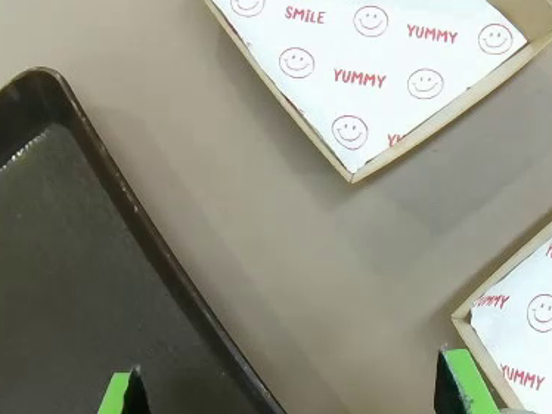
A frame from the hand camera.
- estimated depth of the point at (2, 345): 10 in
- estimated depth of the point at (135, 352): 10 in
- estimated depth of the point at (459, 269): 9 in
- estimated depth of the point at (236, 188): 10 in
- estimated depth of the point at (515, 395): 9 in
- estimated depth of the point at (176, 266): 10 in
